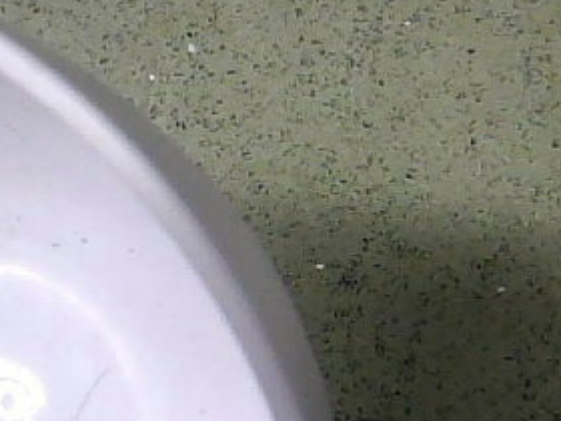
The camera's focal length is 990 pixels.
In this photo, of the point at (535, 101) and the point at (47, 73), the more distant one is the point at (535, 101).
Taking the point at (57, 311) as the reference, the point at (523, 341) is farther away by 18.9 cm.
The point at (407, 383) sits 34.4 cm from the camera.
